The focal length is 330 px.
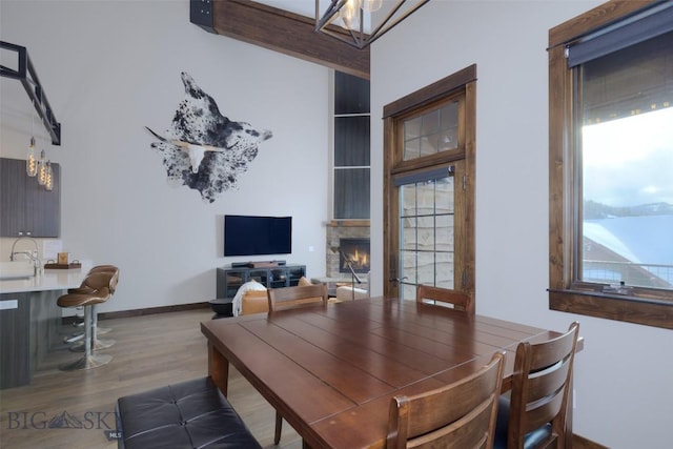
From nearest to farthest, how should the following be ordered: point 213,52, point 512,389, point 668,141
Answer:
point 512,389
point 668,141
point 213,52

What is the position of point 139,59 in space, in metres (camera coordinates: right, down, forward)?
(-3.24, -2.71, 5.34)

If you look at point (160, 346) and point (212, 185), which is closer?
point (160, 346)

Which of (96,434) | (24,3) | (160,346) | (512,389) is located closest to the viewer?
(512,389)

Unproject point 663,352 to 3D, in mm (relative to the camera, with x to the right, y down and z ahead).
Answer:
(1620, 637, 1615)

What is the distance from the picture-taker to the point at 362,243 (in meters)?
7.18

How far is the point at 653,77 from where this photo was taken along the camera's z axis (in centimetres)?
177

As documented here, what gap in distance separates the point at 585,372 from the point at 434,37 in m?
2.72

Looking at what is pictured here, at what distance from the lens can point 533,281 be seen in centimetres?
213

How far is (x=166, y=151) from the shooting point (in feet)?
18.3

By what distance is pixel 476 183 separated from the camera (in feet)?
8.10

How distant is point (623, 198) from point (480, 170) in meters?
0.85

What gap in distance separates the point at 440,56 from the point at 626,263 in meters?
2.04

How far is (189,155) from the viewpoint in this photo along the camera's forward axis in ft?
18.8

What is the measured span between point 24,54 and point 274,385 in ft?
12.0

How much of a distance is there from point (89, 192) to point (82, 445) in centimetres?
410

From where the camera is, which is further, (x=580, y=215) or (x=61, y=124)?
(x=61, y=124)

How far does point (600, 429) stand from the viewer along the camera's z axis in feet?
6.05

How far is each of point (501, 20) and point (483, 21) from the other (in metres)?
0.16

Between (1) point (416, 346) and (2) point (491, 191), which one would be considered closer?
(1) point (416, 346)

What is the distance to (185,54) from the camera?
5.73 m

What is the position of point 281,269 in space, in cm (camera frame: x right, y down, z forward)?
(-106, 87, 627)

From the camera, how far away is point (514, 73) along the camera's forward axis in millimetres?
2234
